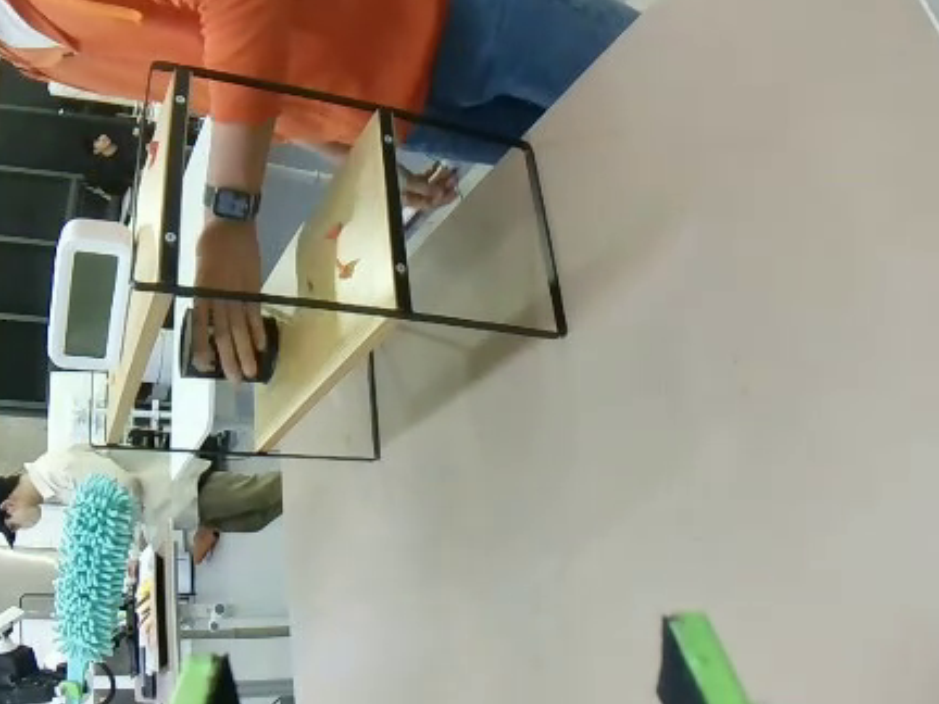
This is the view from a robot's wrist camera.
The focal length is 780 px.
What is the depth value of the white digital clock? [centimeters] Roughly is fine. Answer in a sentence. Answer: I'd estimate 66 centimetres.
